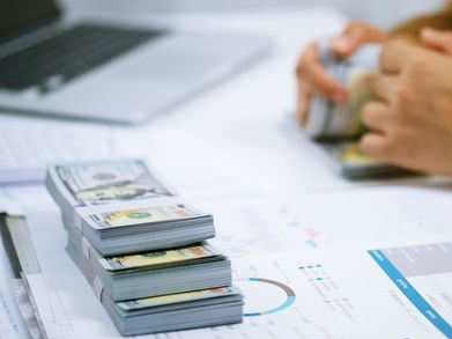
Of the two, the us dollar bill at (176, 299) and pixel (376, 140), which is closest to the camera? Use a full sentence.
Of the us dollar bill at (176, 299) and pixel (376, 140), the camera is closer to the us dollar bill at (176, 299).
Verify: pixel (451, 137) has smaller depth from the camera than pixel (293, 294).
No.
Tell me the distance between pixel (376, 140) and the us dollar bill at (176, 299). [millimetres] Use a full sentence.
The vector from pixel (376, 140) to the us dollar bill at (176, 299) has a length of 282 millimetres.
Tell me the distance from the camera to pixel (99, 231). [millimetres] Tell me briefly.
The distance between the lens and pixel (99, 231) is 730 millimetres.
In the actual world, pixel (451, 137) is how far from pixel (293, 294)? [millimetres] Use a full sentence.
The segment joining pixel (451, 137) and pixel (293, 294) has a length of 218 millimetres.
